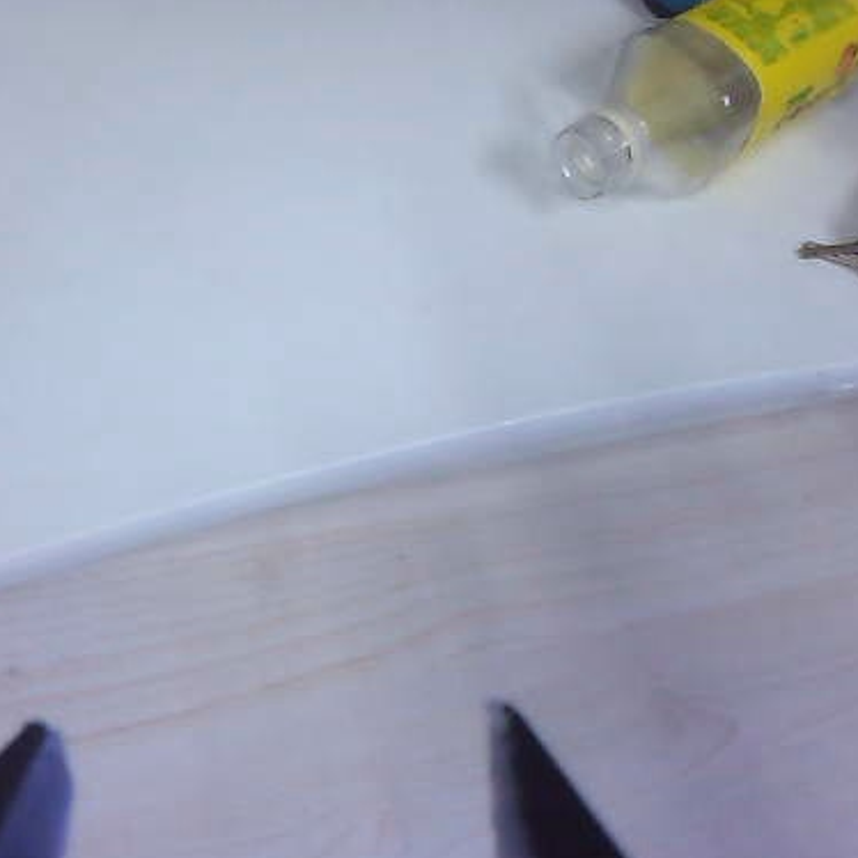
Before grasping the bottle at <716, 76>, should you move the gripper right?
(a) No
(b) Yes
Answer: b
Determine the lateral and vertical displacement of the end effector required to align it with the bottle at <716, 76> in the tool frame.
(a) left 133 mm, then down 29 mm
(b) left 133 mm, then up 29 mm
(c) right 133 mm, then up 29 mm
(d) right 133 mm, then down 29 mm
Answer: d
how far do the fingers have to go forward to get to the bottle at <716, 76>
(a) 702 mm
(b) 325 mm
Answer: b
